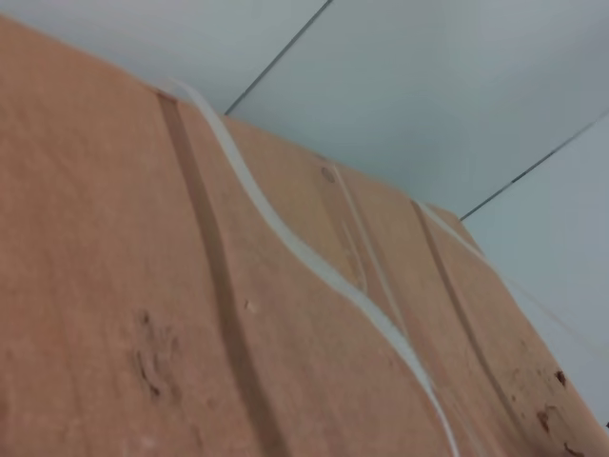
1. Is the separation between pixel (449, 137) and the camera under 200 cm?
yes
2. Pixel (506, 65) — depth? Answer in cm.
69.8 cm
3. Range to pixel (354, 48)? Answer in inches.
25.9 in
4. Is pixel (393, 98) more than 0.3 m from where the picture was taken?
yes
